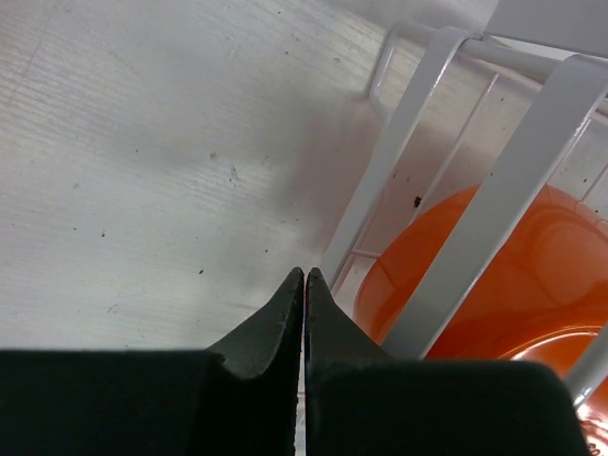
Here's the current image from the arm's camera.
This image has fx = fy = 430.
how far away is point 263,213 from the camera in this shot 20.3 centimetres
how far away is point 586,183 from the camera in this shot 24.4 centimetres
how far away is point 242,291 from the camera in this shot 22.4 centimetres
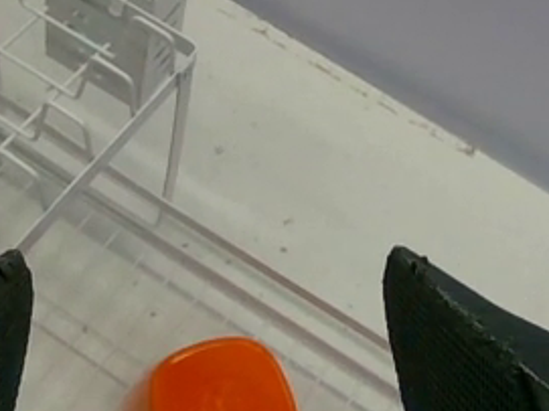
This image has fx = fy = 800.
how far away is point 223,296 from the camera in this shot 64.5 centimetres
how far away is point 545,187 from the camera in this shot 76.7 centimetres
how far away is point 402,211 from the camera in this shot 72.1 centimetres
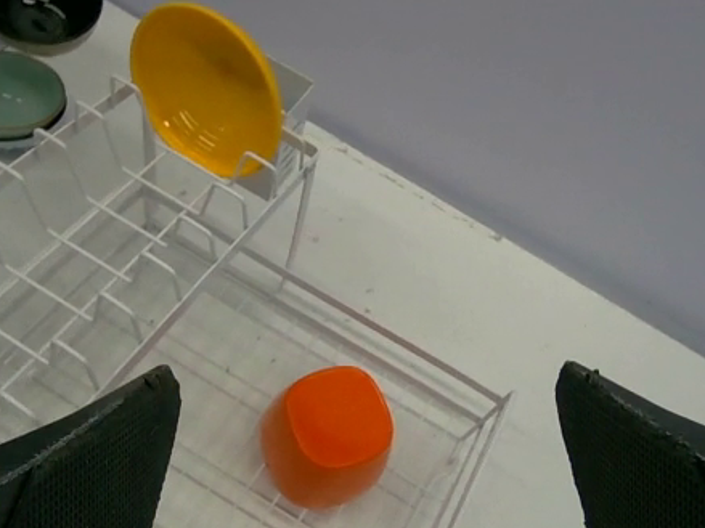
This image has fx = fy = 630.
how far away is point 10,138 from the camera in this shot 67.2 centimetres
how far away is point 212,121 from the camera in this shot 48.1 centimetres
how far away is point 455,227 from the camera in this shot 81.2 centimetres
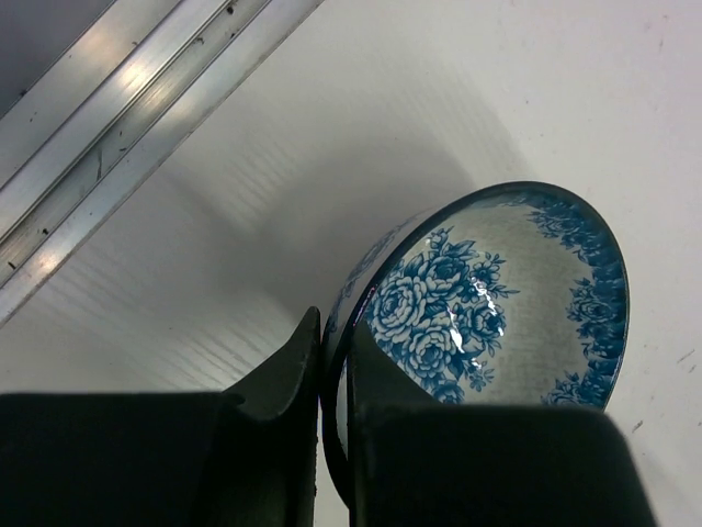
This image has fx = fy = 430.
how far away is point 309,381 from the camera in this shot 9.6 centimetres
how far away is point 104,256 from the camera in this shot 13.6 centimetres
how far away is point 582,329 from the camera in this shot 16.4 centimetres
